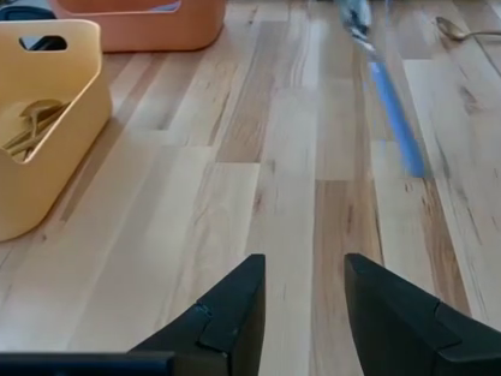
How far away from the fingertips is the orange bin at (x=154, y=17)? Measure in inches. About 16.3 inches
